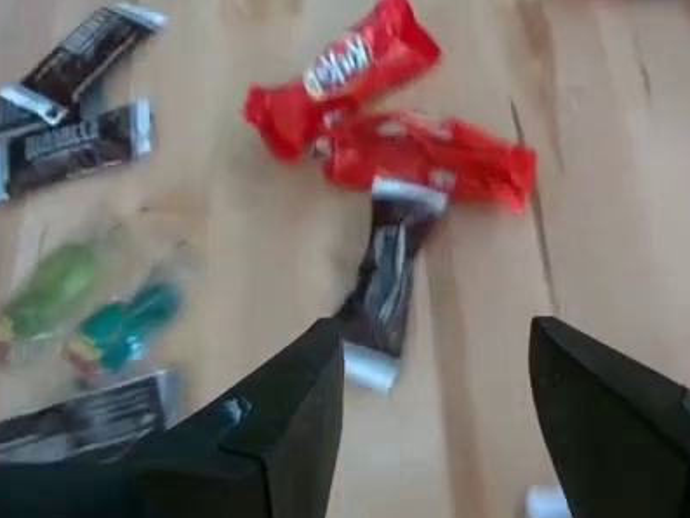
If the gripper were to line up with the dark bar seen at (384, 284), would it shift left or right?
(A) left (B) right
A
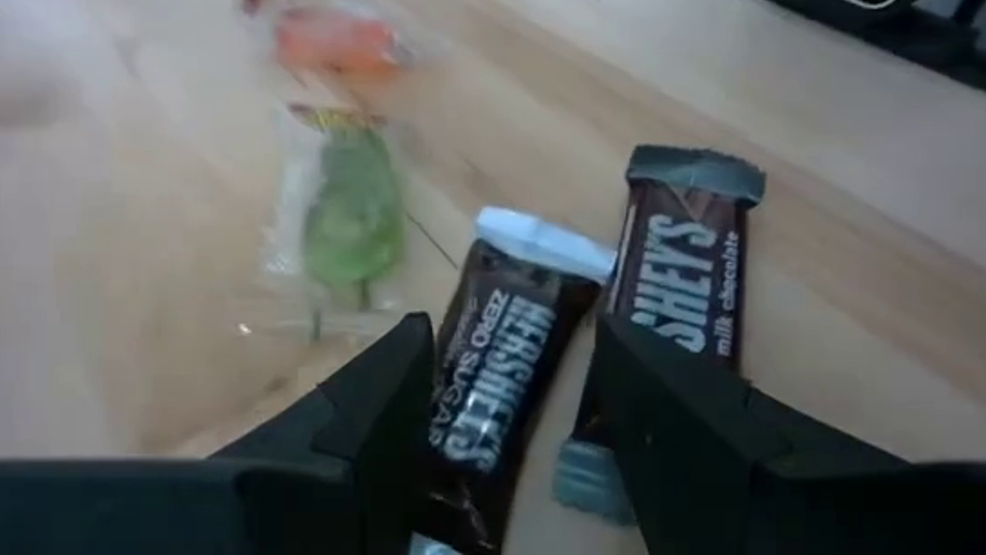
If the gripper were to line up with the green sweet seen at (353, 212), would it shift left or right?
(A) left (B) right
A
